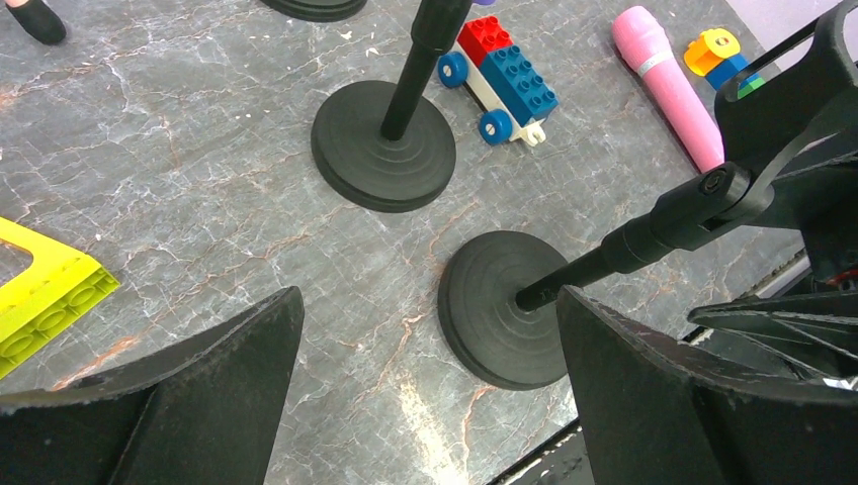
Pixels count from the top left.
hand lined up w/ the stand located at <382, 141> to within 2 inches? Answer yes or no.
no

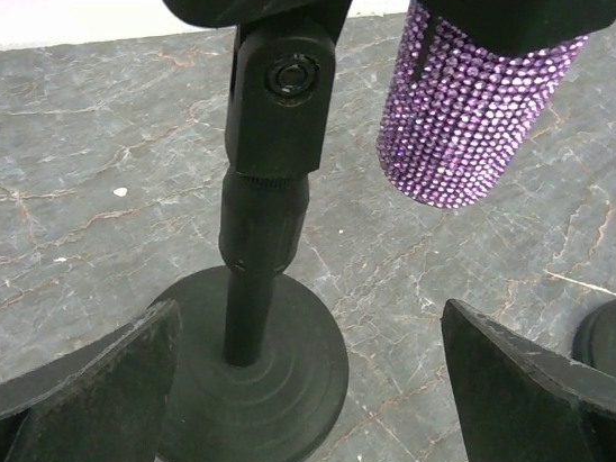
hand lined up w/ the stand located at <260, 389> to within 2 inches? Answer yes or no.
no

